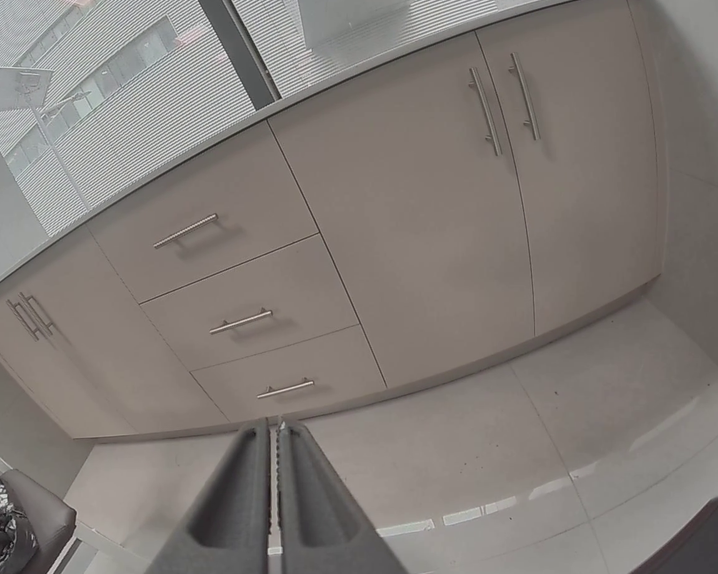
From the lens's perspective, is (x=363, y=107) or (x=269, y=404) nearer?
(x=363, y=107)

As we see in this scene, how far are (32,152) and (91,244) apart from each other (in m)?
0.891

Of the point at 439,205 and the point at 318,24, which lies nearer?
the point at 439,205

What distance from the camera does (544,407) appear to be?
0.748 meters

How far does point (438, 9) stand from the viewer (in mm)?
811

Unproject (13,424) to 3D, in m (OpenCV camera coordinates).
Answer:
(-1.161, 0.551, 0.679)

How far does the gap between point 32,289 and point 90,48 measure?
2.752ft

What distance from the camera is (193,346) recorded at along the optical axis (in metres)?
0.694

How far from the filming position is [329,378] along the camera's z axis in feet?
2.556

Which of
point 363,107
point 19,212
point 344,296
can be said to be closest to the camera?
point 363,107

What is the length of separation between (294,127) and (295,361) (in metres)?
0.509

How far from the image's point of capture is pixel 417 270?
2.120ft

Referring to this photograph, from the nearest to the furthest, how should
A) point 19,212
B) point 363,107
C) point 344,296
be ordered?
point 363,107 < point 344,296 < point 19,212

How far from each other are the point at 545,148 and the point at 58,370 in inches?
54.11

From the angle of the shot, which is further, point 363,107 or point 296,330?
point 296,330

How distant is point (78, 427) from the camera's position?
0.869 meters

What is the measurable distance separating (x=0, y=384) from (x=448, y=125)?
153.4cm

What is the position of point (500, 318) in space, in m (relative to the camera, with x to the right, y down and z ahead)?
(0.320, 0.072, 0.736)

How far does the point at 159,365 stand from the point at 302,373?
0.373 metres

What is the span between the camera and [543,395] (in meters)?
0.775

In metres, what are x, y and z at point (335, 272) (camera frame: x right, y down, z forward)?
(-0.045, -0.027, 0.628)

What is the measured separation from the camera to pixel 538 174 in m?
0.573

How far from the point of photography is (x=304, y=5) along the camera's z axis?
73.8 cm
